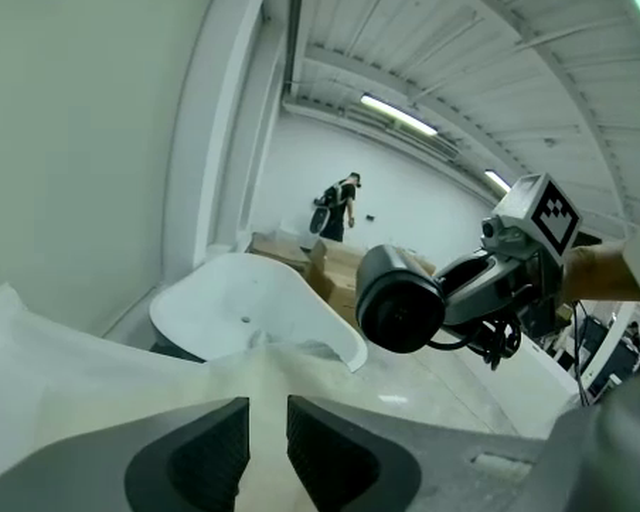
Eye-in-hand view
Q: How far does the point at 419,406 lie from the point of view of this shot? Use a full sentence.
A: The point at 419,406 lies at roughly 1.37 m from the camera.
Q: Which is closer to the camera if you compare the point at 282,132 and the point at 214,321? Use a full sentence.
A: The nearer to the camera, of the point at 282,132 and the point at 214,321, is the point at 214,321.
Q: Distance of the point at 82,284 from the lens? Use a full sentence.
A: From the viewpoint of this photo, the point at 82,284 is 0.37 m away.
Q: Determine whether the point at 204,137 is located at a distance greater than 0.39 m from the camera.
A: yep
Q: Which sits further from the lens, the point at 119,198 or the point at 350,108? Use a full sentence.
A: Of the point at 350,108 and the point at 119,198, the one with the larger depth is the point at 350,108.
